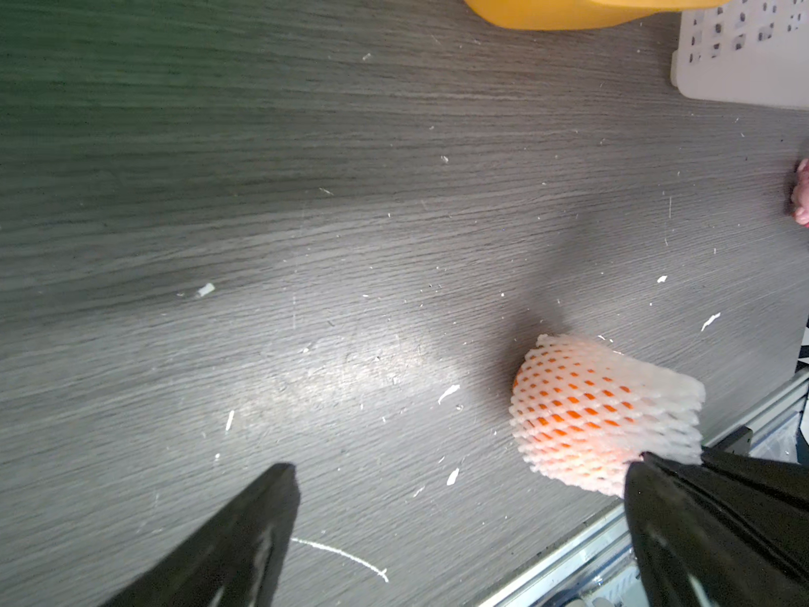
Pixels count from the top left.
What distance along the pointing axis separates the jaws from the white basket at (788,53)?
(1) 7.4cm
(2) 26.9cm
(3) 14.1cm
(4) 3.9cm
3
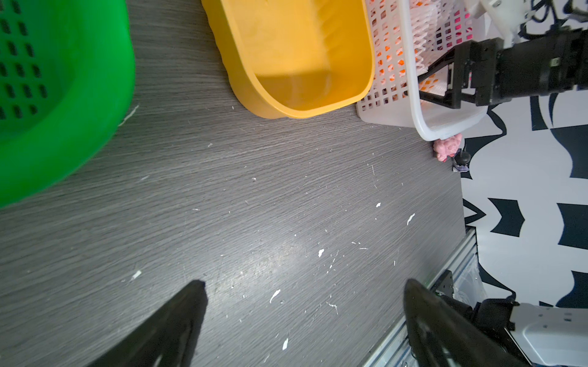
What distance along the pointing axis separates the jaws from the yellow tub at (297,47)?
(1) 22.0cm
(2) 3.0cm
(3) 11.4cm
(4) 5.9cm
1
